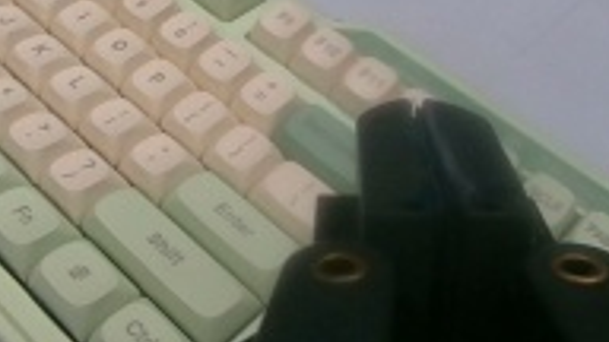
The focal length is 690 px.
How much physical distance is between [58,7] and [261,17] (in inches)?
2.66

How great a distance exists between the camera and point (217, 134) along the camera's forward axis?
0.677 feet

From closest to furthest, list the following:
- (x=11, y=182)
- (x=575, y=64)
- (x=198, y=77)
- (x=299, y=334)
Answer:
1. (x=299, y=334)
2. (x=11, y=182)
3. (x=198, y=77)
4. (x=575, y=64)

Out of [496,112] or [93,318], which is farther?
[496,112]

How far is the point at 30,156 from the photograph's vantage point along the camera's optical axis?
19.4 centimetres

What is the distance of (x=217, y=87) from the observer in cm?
21.5

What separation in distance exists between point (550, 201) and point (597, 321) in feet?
0.437

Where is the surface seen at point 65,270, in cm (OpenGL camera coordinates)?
(-5.8, -2.4, -17.4)

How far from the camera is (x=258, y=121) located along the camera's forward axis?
0.684ft

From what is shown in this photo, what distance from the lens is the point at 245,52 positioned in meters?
0.221

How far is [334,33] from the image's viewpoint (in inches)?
8.88

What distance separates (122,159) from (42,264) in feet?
0.126

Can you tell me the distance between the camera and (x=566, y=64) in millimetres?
296

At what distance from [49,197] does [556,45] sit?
0.224 metres

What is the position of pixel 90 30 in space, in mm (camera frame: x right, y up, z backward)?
(-68, 46, -226)

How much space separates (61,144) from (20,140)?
0.035 feet

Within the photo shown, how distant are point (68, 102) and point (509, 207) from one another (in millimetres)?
161

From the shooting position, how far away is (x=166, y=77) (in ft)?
0.706

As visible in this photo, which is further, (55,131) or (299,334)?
(55,131)

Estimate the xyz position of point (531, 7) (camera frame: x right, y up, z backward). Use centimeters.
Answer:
(10.9, 7.9, -32.0)

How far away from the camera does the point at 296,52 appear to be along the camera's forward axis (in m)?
0.226

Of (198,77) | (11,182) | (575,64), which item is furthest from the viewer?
(575,64)

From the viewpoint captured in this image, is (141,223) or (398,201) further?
(141,223)
